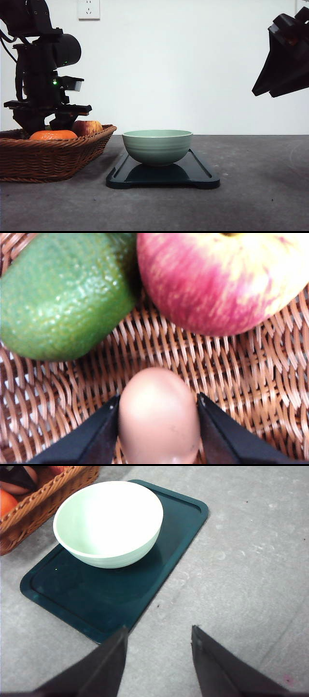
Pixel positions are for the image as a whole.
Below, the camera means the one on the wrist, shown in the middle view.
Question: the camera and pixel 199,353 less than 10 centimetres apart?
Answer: no

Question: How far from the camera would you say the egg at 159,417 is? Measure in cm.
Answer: Its depth is about 10.4 centimetres.

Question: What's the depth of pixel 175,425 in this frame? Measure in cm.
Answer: Looks like 10.4 centimetres.

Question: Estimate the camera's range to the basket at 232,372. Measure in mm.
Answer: Maybe 139 millimetres.

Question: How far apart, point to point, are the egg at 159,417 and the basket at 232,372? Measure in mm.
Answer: About 60 millimetres apart.

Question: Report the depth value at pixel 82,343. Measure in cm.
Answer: Pixel 82,343 sits about 10.6 centimetres away.

